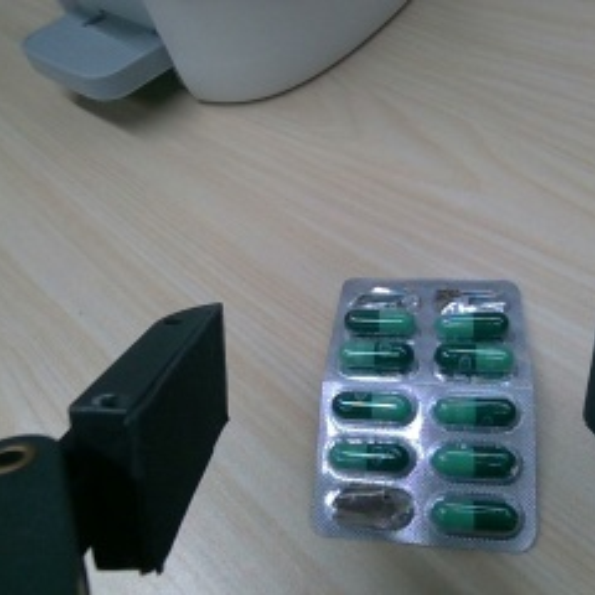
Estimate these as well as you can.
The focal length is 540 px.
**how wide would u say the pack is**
Side to side, the width of the pack is about 2.2 in.

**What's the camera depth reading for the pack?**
The pack is at a depth of 5.5 in.

